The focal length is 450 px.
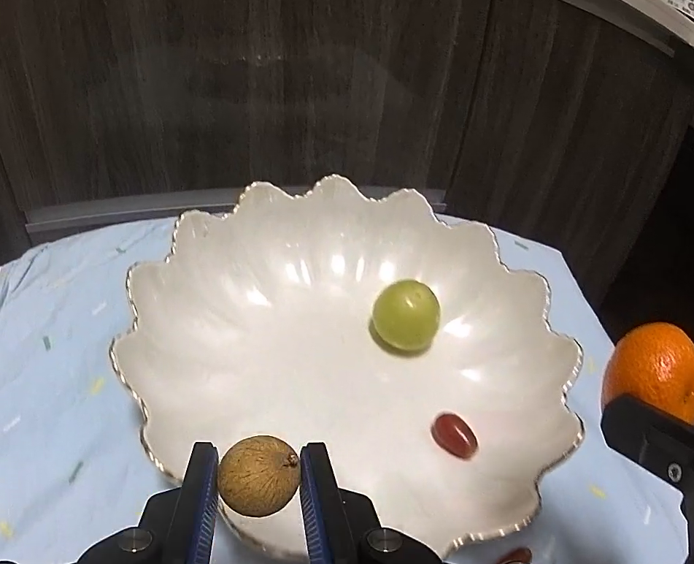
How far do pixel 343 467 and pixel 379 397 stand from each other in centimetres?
5.7

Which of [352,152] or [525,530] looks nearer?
[525,530]

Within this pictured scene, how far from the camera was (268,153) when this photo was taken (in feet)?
1.730

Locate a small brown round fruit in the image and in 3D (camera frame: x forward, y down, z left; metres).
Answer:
[257, 486], at (0.100, 0.050, 0.021)

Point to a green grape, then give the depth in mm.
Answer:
[406,313], 298 mm

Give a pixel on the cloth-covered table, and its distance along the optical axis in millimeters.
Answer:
[8, 416], 223 millimeters

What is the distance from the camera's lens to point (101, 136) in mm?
451

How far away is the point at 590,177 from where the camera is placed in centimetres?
64.7

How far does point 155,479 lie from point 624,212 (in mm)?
822

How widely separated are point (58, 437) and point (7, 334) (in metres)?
0.111

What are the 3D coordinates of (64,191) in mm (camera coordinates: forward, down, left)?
(480, -128, 349)

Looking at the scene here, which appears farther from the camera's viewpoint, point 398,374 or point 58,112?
point 58,112

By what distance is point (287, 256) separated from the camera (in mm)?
342

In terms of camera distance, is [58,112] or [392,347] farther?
[58,112]

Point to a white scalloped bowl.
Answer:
(264, 358)

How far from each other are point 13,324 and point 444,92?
52.4 centimetres

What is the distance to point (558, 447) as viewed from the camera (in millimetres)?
217

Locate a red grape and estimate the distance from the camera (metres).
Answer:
[453, 435], 0.259 metres

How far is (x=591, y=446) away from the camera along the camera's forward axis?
0.931ft

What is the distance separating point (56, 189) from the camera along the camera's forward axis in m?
0.474

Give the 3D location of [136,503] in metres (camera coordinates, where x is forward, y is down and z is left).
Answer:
(0.207, 0.123, 0.115)

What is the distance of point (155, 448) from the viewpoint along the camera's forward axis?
174 millimetres
